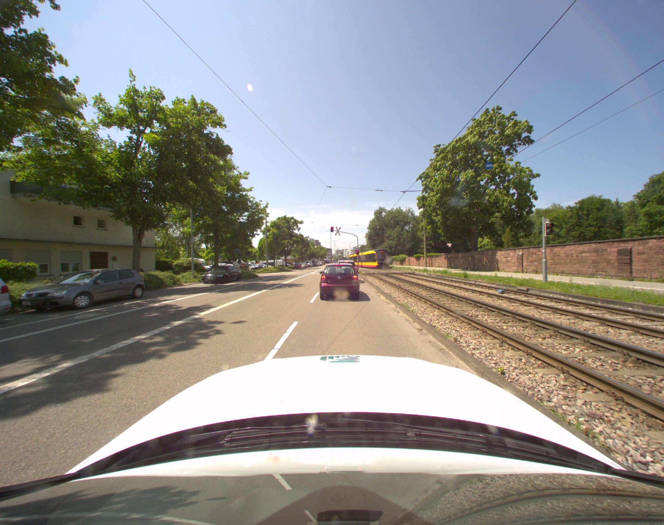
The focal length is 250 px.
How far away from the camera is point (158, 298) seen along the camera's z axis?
38.9 ft

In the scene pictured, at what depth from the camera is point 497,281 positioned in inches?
559

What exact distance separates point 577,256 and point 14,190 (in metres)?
35.2

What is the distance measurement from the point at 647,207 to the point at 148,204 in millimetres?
66487

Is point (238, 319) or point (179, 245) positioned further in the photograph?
point (179, 245)

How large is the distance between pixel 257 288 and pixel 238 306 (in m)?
5.96

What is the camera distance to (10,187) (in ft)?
50.9

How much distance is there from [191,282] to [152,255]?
8670 mm

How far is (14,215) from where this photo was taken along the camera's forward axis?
15.7 m

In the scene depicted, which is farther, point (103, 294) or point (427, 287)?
point (427, 287)

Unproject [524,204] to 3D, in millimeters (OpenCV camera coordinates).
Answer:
(17437, -5195, 23035)

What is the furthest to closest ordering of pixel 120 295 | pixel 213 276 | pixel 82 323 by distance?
1. pixel 213 276
2. pixel 120 295
3. pixel 82 323

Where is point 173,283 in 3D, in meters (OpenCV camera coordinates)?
(-11.75, 1.58, 17.83)

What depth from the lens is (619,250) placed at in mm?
12873

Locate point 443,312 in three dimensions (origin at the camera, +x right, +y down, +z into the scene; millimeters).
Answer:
(3151, 1499, 7350)

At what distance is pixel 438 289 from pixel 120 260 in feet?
85.8

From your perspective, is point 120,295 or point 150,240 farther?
point 150,240

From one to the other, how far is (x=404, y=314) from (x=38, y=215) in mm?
24574

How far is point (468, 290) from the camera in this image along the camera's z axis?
40.0 feet

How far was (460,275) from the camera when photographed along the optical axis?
60.9 feet

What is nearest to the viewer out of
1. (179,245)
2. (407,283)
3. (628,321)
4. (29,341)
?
(29,341)

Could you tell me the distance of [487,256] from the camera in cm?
2487

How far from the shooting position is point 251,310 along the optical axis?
781 centimetres
